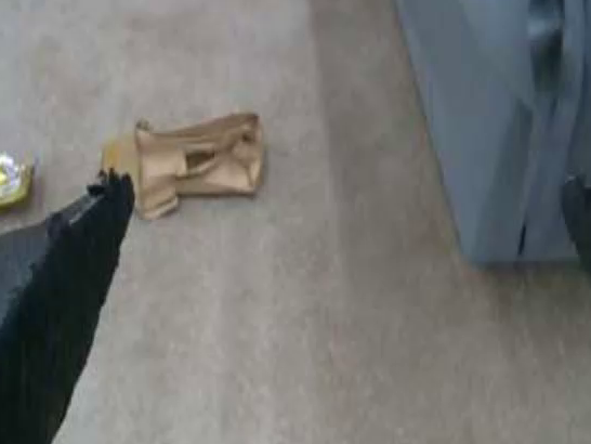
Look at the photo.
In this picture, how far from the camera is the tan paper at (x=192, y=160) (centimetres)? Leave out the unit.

57.3

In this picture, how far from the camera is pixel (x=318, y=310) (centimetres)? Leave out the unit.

51.0

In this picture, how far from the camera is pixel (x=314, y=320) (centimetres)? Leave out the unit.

50.4

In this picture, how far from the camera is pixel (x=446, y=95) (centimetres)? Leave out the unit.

54.8

